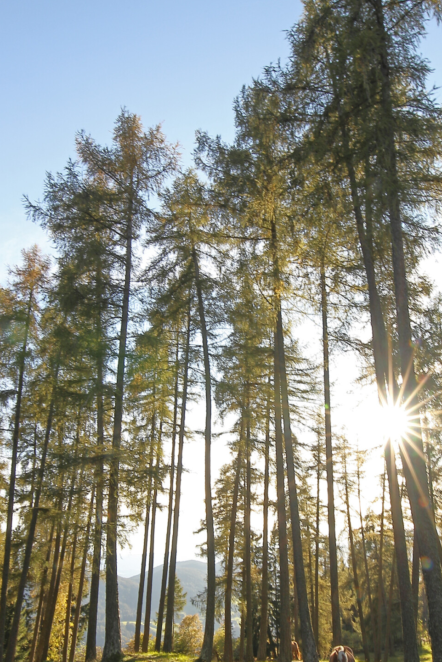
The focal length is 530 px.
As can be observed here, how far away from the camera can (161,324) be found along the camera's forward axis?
67.4ft

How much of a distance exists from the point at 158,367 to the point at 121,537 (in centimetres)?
633

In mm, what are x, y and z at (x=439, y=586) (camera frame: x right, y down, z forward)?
(4485, 5249, 10095)

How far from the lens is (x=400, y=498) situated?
1697 centimetres

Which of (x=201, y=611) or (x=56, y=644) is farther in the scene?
(x=56, y=644)

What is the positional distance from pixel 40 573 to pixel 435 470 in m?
20.4

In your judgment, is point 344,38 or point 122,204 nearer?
point 344,38

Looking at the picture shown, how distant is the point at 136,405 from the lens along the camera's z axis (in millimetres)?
22142

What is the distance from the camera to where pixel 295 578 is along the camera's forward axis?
51.8ft

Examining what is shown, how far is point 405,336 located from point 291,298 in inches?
246

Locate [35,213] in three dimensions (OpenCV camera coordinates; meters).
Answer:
(-6.89, -4.31, 20.95)

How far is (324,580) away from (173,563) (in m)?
14.4

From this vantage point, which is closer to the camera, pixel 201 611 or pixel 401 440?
pixel 401 440

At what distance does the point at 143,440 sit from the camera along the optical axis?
20642 mm

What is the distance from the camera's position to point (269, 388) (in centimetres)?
2023

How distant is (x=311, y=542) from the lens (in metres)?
32.3

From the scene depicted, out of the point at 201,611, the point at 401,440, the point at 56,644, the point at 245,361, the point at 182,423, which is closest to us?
the point at 401,440

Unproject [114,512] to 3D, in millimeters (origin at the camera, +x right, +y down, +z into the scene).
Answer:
(-3515, 6080, 17394)

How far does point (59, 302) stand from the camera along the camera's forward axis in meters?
21.2

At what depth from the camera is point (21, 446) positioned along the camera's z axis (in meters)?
24.4

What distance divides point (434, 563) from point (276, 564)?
2759 centimetres

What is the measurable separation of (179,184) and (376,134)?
10480mm

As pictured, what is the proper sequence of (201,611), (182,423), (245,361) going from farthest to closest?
(201,611)
(182,423)
(245,361)
